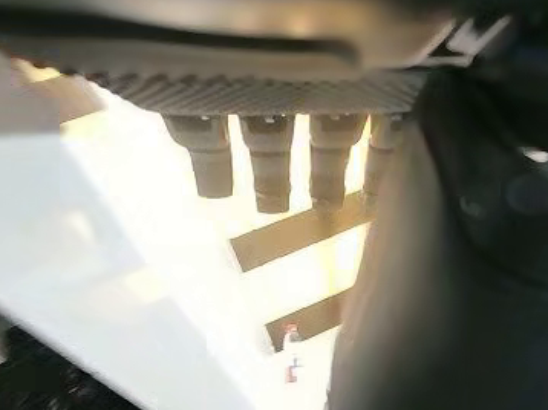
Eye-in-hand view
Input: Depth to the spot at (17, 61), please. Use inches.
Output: roughly 3.7 in
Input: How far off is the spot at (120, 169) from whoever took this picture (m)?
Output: roughly 0.125 m
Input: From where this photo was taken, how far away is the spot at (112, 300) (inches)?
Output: roughly 6.2 in
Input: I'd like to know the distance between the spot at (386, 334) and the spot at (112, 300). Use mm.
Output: roughly 114 mm
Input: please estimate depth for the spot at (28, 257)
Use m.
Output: roughly 0.134 m
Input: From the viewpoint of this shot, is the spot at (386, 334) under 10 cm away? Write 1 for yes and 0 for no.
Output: 1
